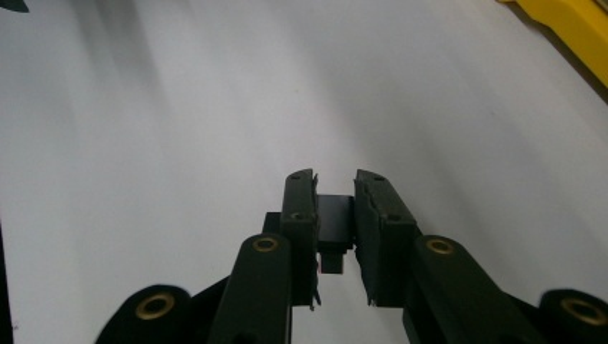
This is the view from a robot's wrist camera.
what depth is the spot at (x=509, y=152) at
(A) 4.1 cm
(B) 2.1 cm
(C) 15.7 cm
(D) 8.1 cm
(C) 15.7 cm
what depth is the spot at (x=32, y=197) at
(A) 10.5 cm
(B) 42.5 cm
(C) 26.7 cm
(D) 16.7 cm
(D) 16.7 cm
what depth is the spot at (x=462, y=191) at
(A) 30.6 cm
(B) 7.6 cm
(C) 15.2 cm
(C) 15.2 cm
